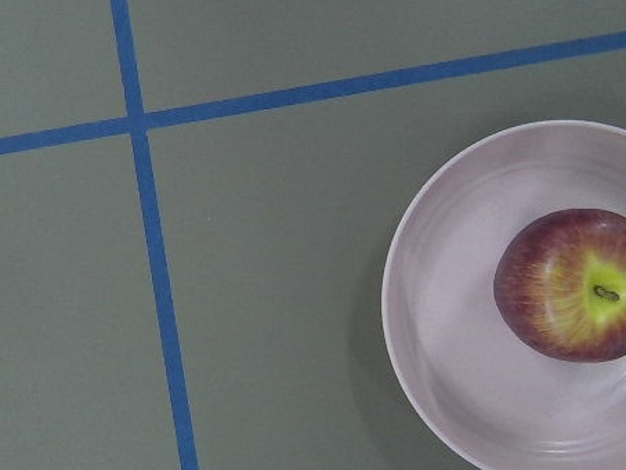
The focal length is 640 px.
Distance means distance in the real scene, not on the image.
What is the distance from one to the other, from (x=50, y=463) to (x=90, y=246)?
130mm

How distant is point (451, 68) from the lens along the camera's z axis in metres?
0.391

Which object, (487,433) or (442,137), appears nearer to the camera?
(487,433)

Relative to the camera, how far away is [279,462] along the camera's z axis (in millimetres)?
368

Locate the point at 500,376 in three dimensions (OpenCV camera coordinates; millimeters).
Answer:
(108, 81, 369)

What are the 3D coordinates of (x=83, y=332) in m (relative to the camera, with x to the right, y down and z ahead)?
(-0.136, 0.058, 0.373)

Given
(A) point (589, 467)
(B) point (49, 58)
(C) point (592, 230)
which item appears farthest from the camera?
(B) point (49, 58)

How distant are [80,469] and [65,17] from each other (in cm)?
27.2

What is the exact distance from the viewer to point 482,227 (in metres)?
0.376

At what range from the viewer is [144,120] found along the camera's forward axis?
386 mm

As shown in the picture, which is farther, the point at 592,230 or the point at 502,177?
the point at 502,177

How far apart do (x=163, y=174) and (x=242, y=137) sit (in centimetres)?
5.2

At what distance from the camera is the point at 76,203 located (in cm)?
38.1

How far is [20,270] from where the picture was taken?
376 millimetres

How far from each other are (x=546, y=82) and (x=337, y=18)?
13.0 centimetres

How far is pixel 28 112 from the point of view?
0.385m

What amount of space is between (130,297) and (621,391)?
288mm

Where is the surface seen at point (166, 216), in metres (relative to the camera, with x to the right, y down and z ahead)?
(-0.088, -0.011, 0.381)

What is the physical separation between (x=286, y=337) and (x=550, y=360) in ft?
0.498

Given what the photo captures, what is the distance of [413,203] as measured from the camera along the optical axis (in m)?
0.356

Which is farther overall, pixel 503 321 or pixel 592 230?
pixel 503 321

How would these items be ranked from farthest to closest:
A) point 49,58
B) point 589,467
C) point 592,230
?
point 49,58
point 589,467
point 592,230

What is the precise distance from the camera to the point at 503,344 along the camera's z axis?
371mm
